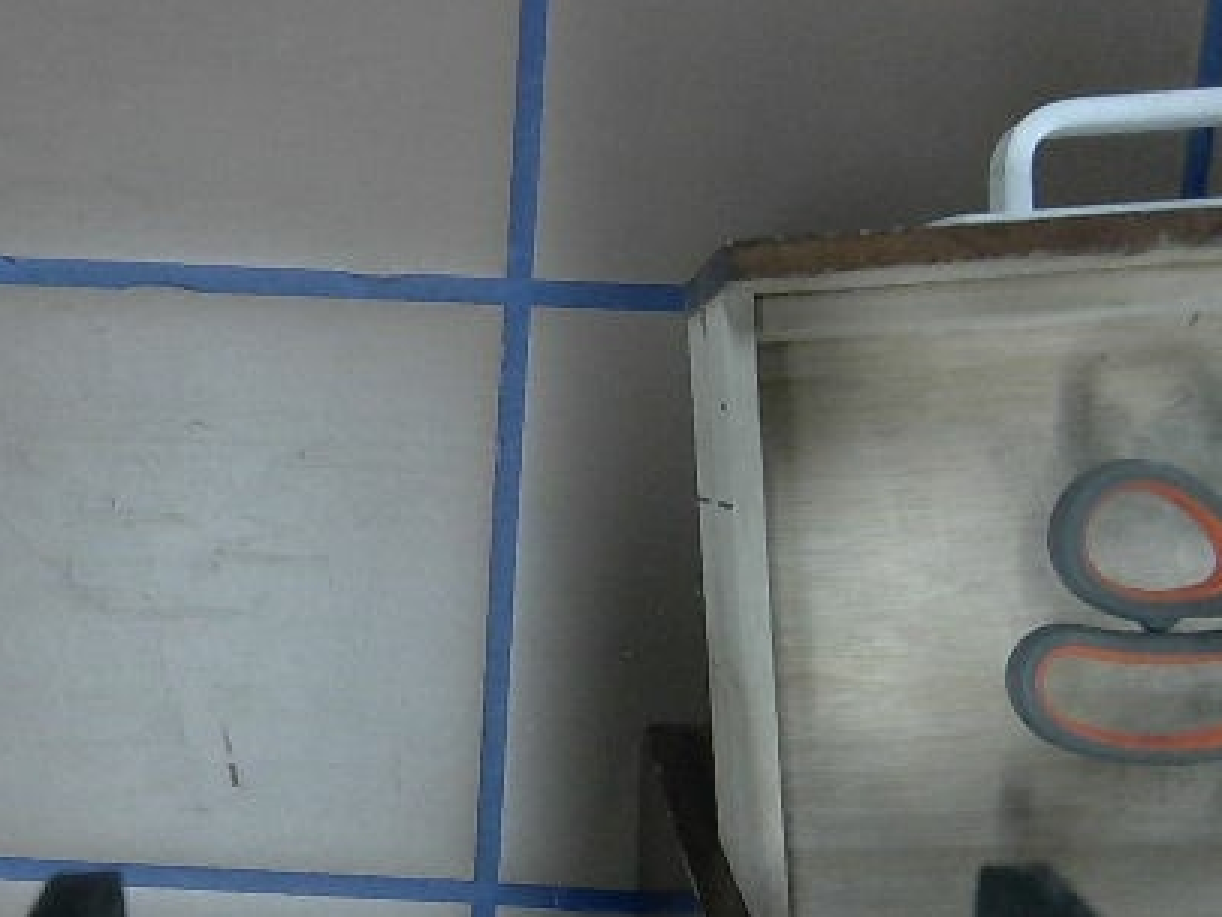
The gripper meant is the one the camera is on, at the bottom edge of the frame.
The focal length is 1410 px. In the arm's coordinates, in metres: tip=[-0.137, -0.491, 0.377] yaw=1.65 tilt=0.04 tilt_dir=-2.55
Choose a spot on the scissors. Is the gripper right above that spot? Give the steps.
Scissors: at (1099, 692)
Spot straight below the gripper: (522, 468)
Offset right in the picture ≈ 0.168 m
Offset up in the picture ≈ -0.053 m
Picture right, in the arm's axes = (cos(yaw), sin(yaw)) = (cos(1.65), sin(1.65)) = (-0.079, 0.997)
Picture up, in the arm's axes = (-sin(yaw), cos(yaw)) = (-0.997, -0.079)
Move = offset right * picture right + offset up * picture up = 0.168 * (-0.079, 0.997) + (-0.053) * (-0.997, -0.079) = (0.040, 0.172) m
Target = tip + move = (-0.137, -0.491) + (0.040, 0.172) = (-0.097, -0.319) m
Length of the move = sqrt(0.040^2 + 0.172^2) = 0.177 m
Lined up (within 0.02 m)? 0.177 >= 0.02, so no
